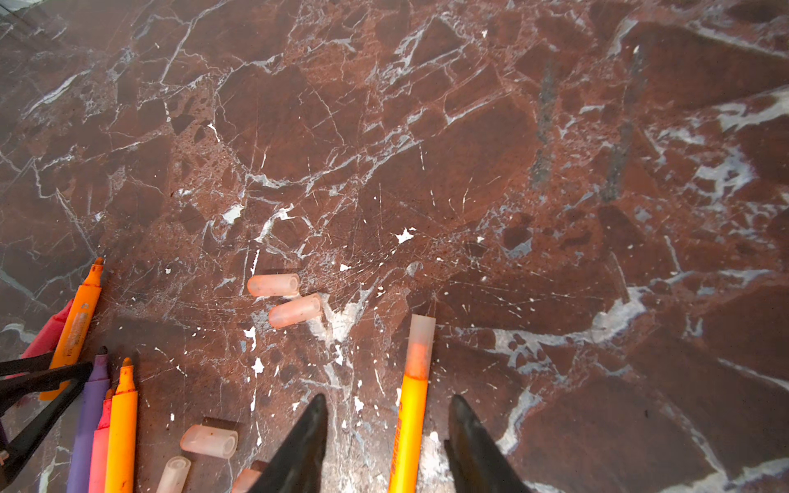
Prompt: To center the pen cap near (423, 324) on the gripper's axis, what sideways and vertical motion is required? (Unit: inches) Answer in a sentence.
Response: The alignment correction needed for the pen cap near (423, 324) in the gripper's own frame is 1.0 inches right and 1.2 inches down.

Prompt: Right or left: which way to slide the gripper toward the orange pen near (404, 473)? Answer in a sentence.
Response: Horizontally, the orange pen near (404, 473) is offset from the gripper to the right.

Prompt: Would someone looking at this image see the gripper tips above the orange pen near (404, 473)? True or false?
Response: True.

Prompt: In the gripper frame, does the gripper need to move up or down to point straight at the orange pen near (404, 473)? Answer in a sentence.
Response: To aim directly at the orange pen near (404, 473), the end effector must shift, in its own frame, down.

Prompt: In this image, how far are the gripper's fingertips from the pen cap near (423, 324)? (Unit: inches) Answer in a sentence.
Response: The pen cap near (423, 324) sits 3.3 inches from the gripper's fingertips.

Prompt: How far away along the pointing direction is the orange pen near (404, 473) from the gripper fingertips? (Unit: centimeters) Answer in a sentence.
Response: Moving straight along its axis, the tool tip reaches the level of the orange pen near (404, 473) after 2.5 centimeters.

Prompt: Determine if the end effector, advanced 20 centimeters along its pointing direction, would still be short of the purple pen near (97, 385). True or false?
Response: false

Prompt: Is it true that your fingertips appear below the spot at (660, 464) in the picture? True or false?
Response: False.

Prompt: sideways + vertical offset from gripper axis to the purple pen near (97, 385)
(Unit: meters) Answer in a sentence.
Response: To center the purple pen near (97, 385) on the tool axis, the gripper moves 0.237 meters left and 0.112 meters down.

